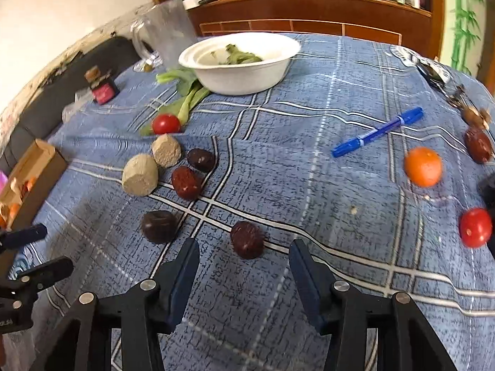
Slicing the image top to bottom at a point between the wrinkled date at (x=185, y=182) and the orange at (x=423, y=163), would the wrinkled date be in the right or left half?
left
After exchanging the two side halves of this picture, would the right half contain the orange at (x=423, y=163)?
no
